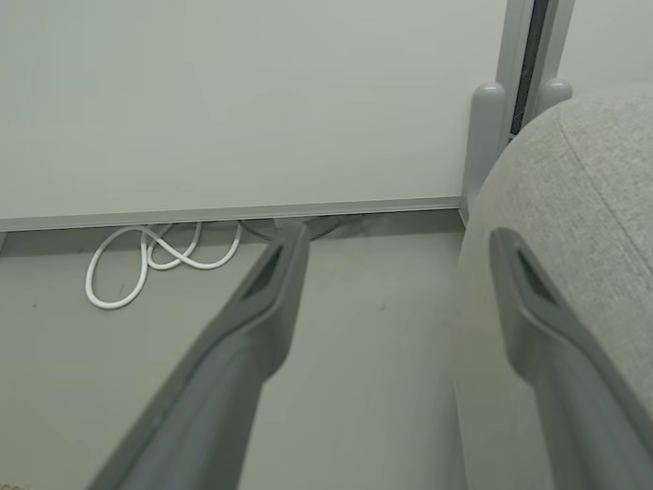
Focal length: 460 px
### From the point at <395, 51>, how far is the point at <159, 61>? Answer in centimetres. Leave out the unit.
24.7

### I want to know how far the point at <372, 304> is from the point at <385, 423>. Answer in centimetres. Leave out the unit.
15.7

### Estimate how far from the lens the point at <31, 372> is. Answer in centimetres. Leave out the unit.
55.9

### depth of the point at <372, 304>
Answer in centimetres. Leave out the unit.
58.3

